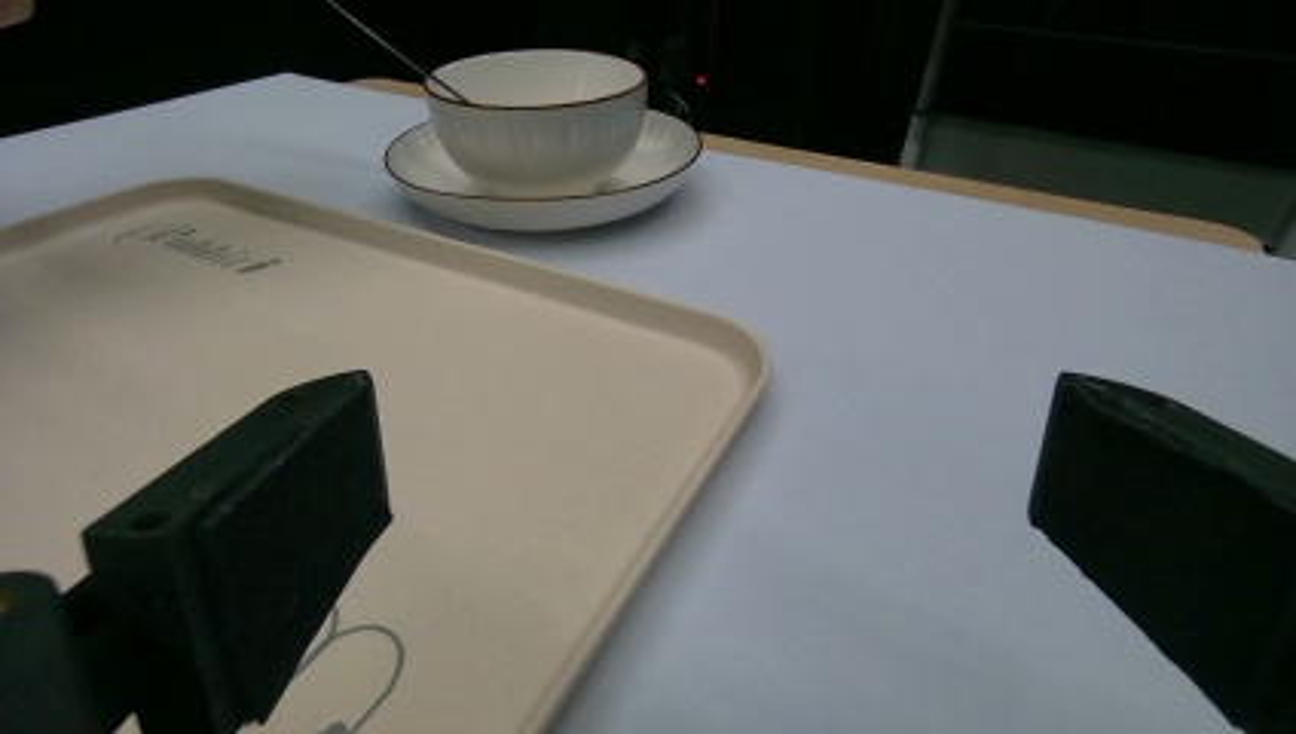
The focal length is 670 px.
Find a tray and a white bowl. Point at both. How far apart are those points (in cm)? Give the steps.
Tray: at (200, 292), depth ≈ 30.0 cm
White bowl: at (536, 136), depth ≈ 30.8 cm
Offset in the image plane ≈ 16.8 cm
Depth offset = 30.8 − 30.0 = 0.8 cm
Total distance = √(offset in the image plane² + depth offset²) = √(16.8² + 0.8²) = 16.8 cm
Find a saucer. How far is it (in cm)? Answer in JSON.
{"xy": [542, 209], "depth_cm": 31.8}
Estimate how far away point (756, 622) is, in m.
0.170
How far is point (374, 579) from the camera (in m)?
0.177
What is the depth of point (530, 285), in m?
0.295
